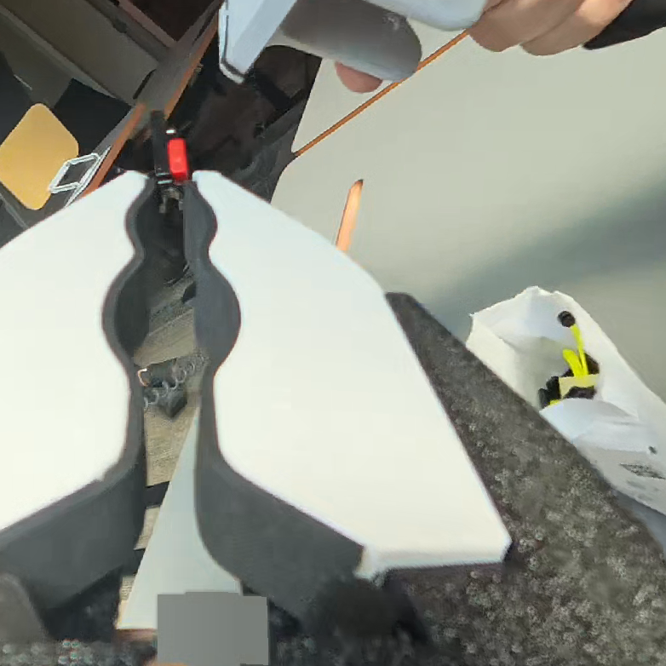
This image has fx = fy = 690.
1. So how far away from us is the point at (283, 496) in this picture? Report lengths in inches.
2.8
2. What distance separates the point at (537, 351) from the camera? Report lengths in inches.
14.7
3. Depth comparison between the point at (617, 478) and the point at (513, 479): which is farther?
point at (617, 478)
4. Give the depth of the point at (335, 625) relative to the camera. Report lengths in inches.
2.5
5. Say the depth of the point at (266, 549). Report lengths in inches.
2.9
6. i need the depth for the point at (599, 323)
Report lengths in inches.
16.5
